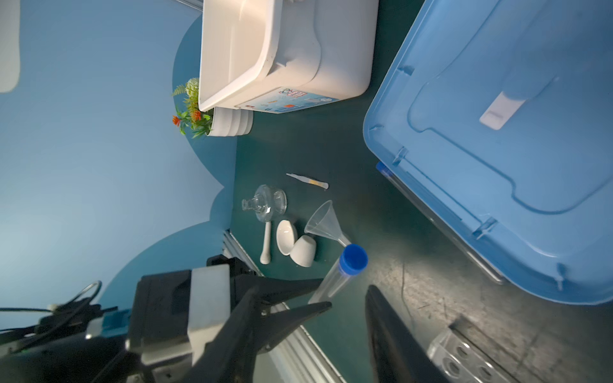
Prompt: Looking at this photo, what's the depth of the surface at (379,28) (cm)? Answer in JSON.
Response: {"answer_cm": 29.6}

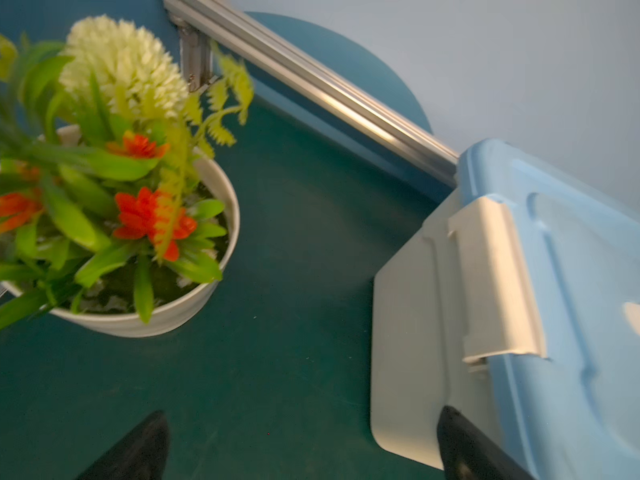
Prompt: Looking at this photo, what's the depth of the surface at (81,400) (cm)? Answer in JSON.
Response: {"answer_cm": 18.0}

